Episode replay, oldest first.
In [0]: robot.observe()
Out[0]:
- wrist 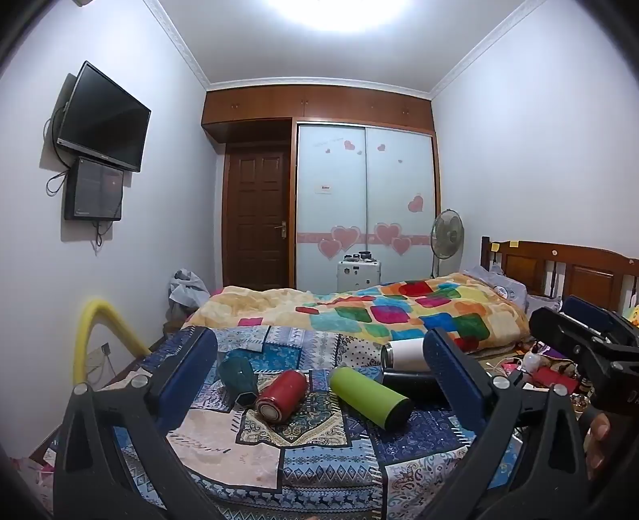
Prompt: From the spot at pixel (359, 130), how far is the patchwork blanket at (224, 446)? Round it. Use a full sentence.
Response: The patchwork blanket at (224, 446) lies at a distance from the spot at pixel (359, 130) of about 2.6 metres.

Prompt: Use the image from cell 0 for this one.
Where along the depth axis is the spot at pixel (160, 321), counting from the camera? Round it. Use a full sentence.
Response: From the lens, the spot at pixel (160, 321) is about 1.6 metres away.

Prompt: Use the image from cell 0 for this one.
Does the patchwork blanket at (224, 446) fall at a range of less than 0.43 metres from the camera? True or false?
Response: true

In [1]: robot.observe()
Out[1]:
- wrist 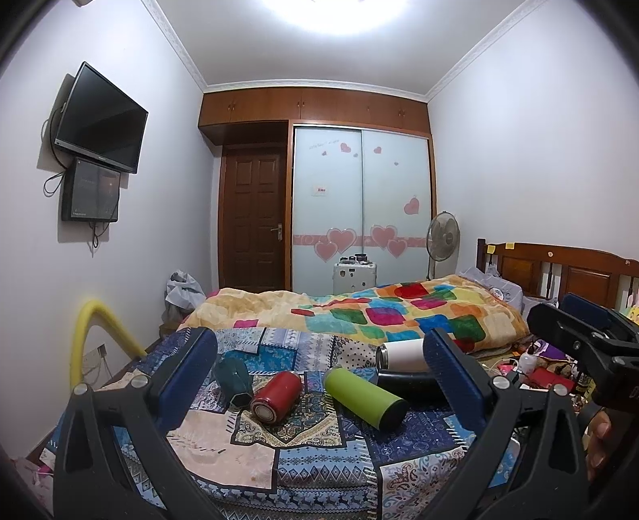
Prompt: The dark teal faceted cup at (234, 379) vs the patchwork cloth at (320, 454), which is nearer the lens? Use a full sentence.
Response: Between the dark teal faceted cup at (234, 379) and the patchwork cloth at (320, 454), the one closer to the camera is the patchwork cloth.

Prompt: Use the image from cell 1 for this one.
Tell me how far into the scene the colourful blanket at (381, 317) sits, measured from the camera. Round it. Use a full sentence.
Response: The camera sees the colourful blanket at (381, 317) at a depth of 1.0 metres.

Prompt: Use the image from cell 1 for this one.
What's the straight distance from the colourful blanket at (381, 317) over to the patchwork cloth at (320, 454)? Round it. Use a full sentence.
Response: The 3D distance between the colourful blanket at (381, 317) and the patchwork cloth at (320, 454) comes to 0.8 metres.

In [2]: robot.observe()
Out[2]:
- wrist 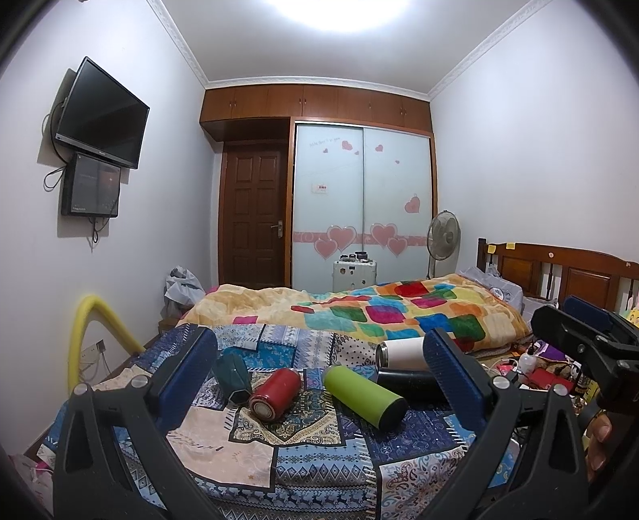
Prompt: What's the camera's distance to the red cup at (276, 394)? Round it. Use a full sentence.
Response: In this image, the depth of the red cup at (276, 394) is roughly 0.4 metres.

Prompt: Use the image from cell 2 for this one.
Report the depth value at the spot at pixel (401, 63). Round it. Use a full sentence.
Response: From the lens, the spot at pixel (401, 63) is about 1.7 metres away.

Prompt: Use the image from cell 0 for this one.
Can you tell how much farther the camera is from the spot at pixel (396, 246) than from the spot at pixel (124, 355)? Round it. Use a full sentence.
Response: Subtracting the depth of the spot at pixel (124, 355) from that of the spot at pixel (396, 246) gives 1.3 metres.

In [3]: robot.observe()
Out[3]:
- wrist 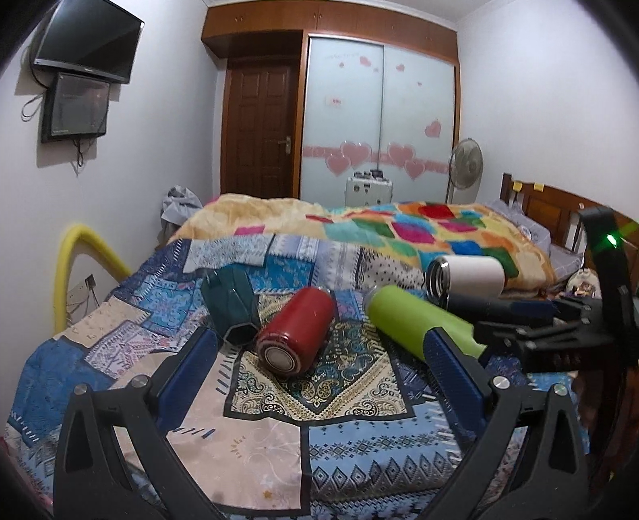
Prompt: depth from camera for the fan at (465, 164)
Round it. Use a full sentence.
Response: From where the picture was taken, the fan at (465, 164) is about 1.6 metres away.

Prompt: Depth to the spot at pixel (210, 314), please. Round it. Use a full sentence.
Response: Looking through the camera, the spot at pixel (210, 314) is about 0.3 metres away.

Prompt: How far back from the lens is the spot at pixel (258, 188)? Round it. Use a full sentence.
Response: The spot at pixel (258, 188) sits 2.7 metres from the camera.

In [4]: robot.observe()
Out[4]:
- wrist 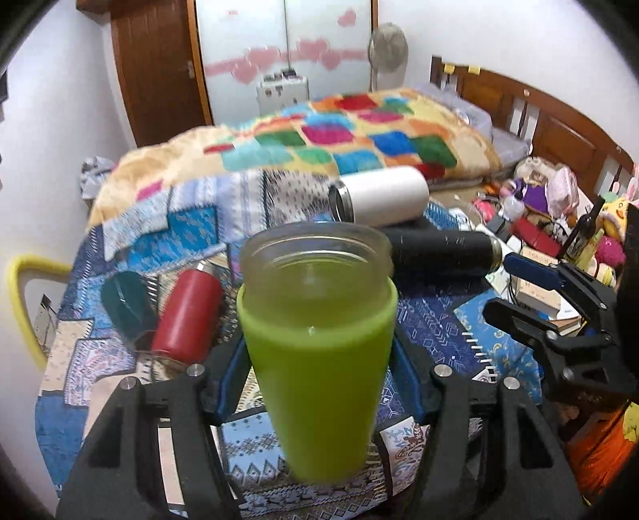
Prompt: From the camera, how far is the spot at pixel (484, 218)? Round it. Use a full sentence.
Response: Seen from the camera, the spot at pixel (484, 218) lies at a depth of 0.7 metres.

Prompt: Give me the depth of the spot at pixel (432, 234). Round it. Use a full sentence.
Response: The camera sees the spot at pixel (432, 234) at a depth of 0.3 metres.

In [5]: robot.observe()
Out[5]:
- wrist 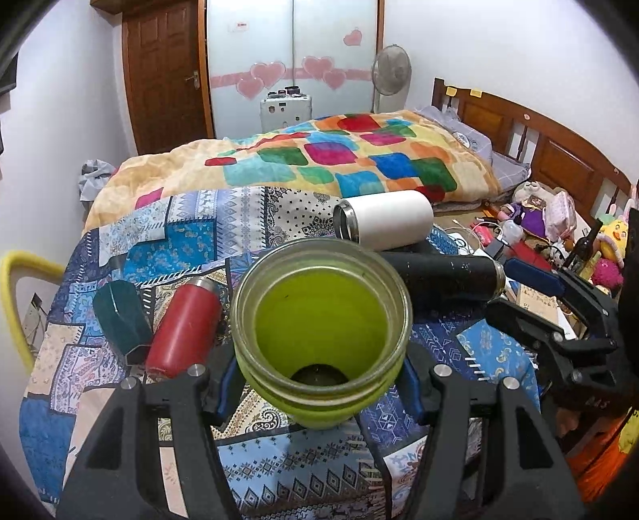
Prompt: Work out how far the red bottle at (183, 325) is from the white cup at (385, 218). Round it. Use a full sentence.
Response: The straight-line distance between the red bottle at (183, 325) and the white cup at (385, 218) is 0.3 metres.

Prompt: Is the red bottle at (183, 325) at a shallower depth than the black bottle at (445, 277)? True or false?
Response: true

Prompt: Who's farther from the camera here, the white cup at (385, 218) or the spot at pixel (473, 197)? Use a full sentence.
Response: Measured from the camera, the farther of the white cup at (385, 218) and the spot at pixel (473, 197) is the spot at pixel (473, 197).

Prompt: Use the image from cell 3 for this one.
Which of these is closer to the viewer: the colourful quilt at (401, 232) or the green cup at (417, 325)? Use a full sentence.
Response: From the camera's viewpoint, the closer of the colourful quilt at (401, 232) and the green cup at (417, 325) is the green cup.

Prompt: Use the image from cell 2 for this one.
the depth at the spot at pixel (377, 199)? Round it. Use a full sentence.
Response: From where the picture was taken, the spot at pixel (377, 199) is about 2.4 metres away.

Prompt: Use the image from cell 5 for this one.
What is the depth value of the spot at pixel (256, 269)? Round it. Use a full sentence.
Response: From the look of it, the spot at pixel (256, 269) is 0.1 metres from the camera.

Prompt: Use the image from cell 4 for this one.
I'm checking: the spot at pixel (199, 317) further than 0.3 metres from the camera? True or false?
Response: false

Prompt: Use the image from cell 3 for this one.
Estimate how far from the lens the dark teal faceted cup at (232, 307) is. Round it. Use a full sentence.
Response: Measured from the camera, the dark teal faceted cup at (232, 307) is 0.3 metres away.

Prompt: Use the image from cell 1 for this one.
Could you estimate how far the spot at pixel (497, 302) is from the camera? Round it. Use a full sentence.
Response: Along the camera's viewing axis, the spot at pixel (497, 302) is 1.0 metres out.

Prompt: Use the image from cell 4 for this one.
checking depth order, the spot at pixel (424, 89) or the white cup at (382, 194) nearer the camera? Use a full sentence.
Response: In the depth comparison of the spot at pixel (424, 89) and the white cup at (382, 194), the closer one is the white cup at (382, 194).

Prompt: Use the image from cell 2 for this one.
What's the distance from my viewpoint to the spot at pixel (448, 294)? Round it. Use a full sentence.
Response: The depth of the spot at pixel (448, 294) is 1.2 metres.

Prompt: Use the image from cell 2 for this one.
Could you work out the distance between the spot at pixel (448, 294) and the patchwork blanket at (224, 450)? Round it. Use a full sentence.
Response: The spot at pixel (448, 294) and the patchwork blanket at (224, 450) sit about 1.2 metres from each other.

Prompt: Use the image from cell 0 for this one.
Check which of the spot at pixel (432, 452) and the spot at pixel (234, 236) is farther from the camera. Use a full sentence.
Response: Between the spot at pixel (432, 452) and the spot at pixel (234, 236), the one lying at greater depth is the spot at pixel (234, 236).

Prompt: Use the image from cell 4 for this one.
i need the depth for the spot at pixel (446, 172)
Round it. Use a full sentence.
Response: The z-distance from the camera to the spot at pixel (446, 172) is 0.7 metres.

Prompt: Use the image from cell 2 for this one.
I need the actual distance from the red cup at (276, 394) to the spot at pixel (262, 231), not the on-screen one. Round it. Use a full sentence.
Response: Going straight from the red cup at (276, 394) to the spot at pixel (262, 231) covers 2.7 metres.

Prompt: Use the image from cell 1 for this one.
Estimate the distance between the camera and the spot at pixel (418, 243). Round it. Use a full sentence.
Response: Along the camera's viewing axis, the spot at pixel (418, 243) is 2.4 metres out.

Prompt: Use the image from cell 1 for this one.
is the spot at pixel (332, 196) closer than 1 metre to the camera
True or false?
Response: false

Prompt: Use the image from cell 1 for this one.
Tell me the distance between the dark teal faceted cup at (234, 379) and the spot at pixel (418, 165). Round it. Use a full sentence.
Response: The dark teal faceted cup at (234, 379) and the spot at pixel (418, 165) sit about 2.6 metres from each other.

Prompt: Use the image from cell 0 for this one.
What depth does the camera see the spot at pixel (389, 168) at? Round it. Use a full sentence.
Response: The camera is separated from the spot at pixel (389, 168) by 2.3 metres.

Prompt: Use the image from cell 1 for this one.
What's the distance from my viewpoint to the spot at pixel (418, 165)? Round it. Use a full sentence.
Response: The camera sees the spot at pixel (418, 165) at a depth of 2.4 metres.

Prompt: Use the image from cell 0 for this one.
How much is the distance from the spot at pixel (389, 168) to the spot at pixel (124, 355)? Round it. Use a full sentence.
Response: From the spot at pixel (389, 168) to the spot at pixel (124, 355) it is 2.7 metres.

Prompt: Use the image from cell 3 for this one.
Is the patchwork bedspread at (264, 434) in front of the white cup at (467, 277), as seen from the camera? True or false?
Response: true

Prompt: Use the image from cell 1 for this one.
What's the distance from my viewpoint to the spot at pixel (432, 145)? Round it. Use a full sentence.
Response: The spot at pixel (432, 145) is at a depth of 2.3 metres.

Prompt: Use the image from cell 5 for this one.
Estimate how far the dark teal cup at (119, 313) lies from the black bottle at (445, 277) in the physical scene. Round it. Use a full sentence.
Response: In the real scene, the black bottle at (445, 277) and the dark teal cup at (119, 313) are separated by 0.4 metres, point to point.

